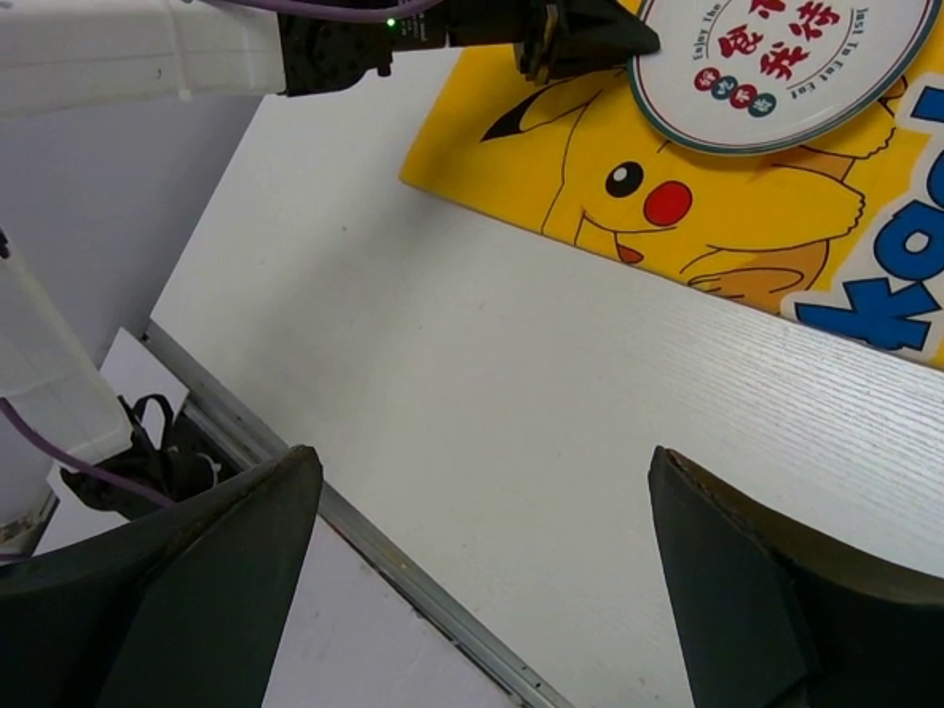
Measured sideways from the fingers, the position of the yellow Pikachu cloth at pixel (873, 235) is 0.226 meters right.
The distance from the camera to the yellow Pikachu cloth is 0.378 meters.
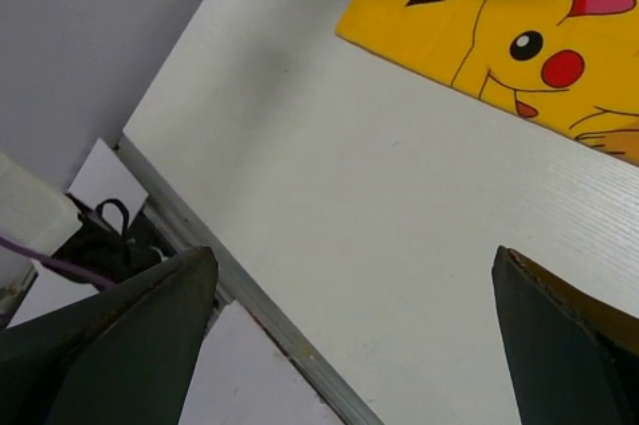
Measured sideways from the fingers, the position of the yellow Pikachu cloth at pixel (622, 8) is 0.206 meters right.
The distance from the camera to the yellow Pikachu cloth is 0.429 meters.
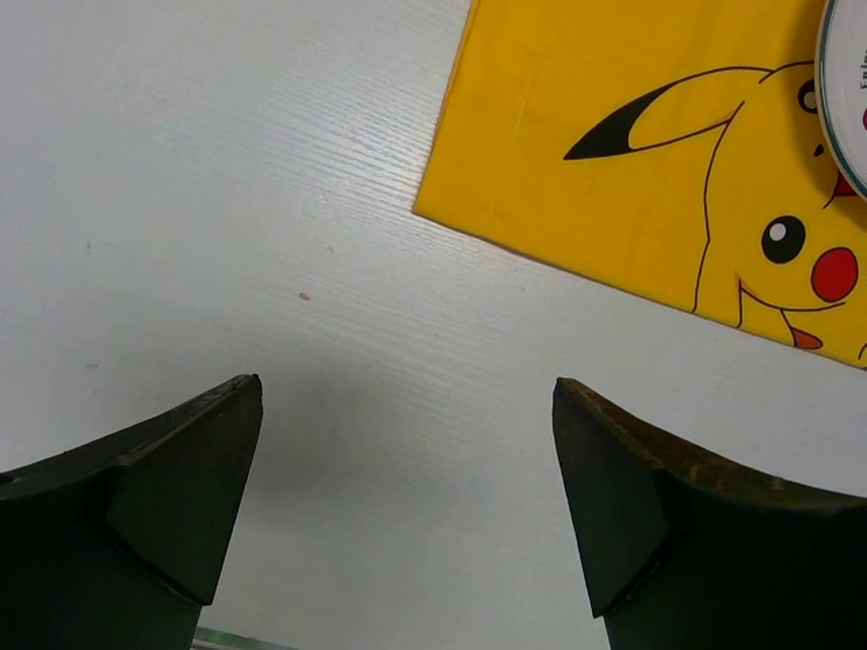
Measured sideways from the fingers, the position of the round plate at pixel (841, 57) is 0.245 meters right.
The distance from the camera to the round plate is 0.304 meters.
